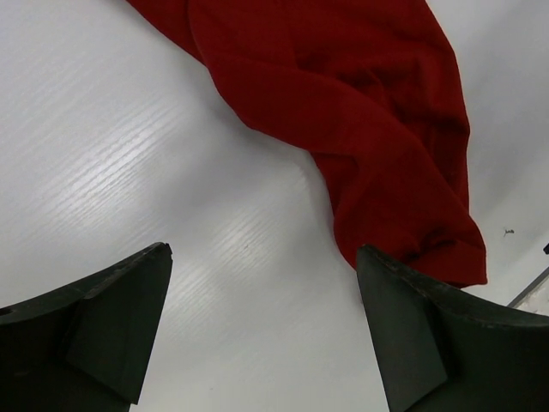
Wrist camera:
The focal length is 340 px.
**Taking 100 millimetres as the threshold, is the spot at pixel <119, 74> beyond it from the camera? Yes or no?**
Yes.

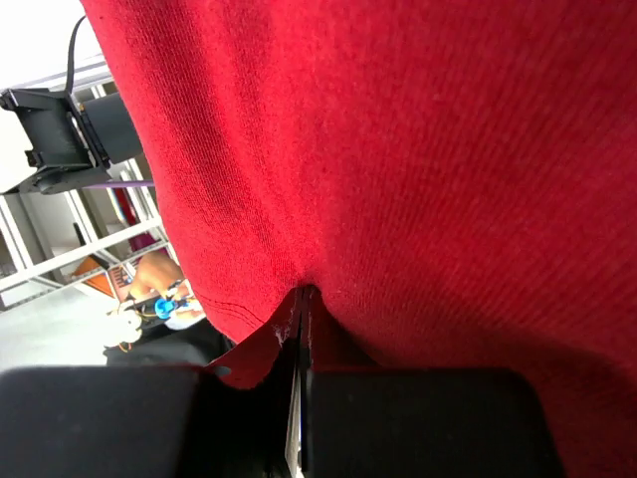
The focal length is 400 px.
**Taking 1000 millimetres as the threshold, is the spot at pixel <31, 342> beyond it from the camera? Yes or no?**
Yes.

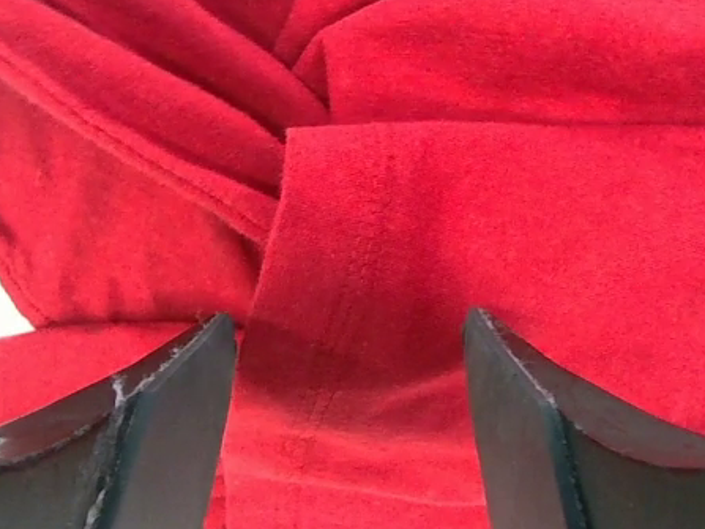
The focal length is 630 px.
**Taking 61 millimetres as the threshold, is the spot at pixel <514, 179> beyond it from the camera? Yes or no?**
Yes.

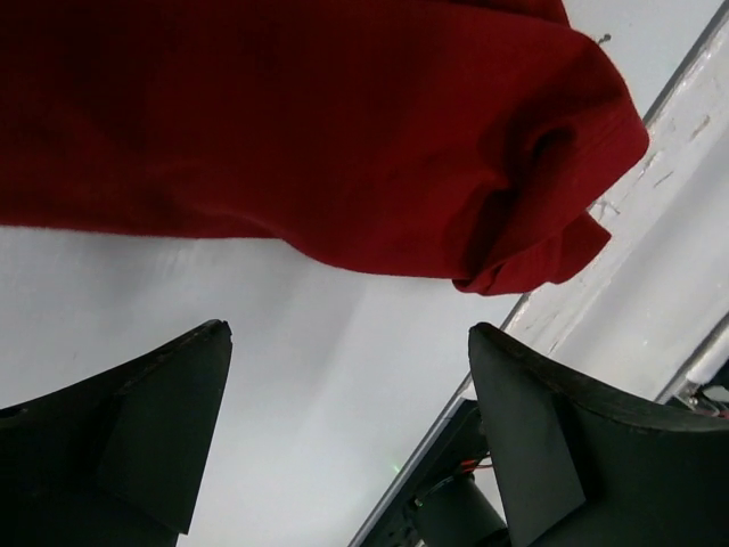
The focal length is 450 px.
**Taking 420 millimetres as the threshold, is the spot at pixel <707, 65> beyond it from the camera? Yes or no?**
No.

